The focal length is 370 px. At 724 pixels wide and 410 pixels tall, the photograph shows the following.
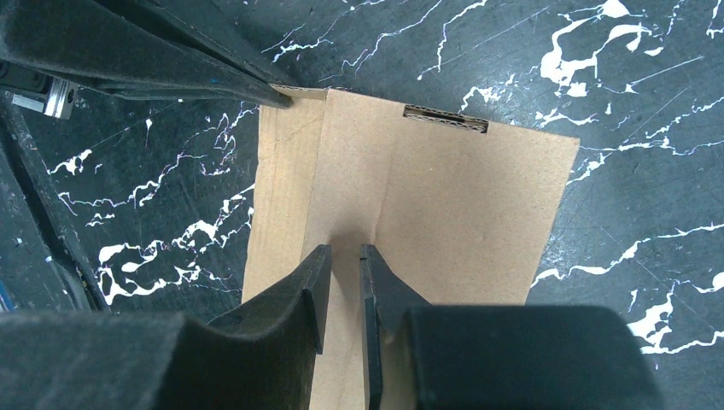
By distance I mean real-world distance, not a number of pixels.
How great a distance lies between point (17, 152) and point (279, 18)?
225mm

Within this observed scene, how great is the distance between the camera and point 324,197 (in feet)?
0.493

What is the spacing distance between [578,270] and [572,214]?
0.027m

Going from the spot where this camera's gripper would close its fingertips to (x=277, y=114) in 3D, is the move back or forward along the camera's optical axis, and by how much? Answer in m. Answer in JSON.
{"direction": "forward", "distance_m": 0.051}

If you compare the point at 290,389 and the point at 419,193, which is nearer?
the point at 290,389

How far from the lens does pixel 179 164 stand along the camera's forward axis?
0.224m

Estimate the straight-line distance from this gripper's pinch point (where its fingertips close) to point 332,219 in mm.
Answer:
14

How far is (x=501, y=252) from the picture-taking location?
136 mm

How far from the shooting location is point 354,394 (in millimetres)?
159

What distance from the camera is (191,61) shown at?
0.432ft

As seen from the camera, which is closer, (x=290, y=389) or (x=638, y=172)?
(x=290, y=389)

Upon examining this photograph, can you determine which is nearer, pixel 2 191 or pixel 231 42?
pixel 231 42

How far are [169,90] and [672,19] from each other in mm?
216

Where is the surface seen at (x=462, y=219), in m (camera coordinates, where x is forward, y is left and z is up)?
(0.138, -0.037, -0.004)

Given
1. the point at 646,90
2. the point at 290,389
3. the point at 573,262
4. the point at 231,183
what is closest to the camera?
the point at 290,389

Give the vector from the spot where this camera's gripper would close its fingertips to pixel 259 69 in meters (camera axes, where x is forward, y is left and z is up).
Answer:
(0.010, 0.037, 0.078)

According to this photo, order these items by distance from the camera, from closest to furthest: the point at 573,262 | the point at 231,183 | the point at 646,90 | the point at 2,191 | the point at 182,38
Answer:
the point at 182,38
the point at 646,90
the point at 573,262
the point at 231,183
the point at 2,191

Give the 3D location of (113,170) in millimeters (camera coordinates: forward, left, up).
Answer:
(239, 163, 25)

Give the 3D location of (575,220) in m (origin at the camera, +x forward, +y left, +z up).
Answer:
(0.172, -0.100, -0.006)

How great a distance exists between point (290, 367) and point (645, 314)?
0.175 meters

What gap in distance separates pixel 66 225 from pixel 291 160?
18.9 cm

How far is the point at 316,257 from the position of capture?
4.99 inches

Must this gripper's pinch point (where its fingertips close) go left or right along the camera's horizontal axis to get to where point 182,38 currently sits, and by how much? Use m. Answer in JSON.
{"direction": "left", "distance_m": 0.056}

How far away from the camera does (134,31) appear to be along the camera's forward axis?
11.0cm

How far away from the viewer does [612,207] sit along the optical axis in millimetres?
167

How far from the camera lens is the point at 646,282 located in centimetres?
16.9

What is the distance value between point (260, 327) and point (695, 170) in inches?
7.37
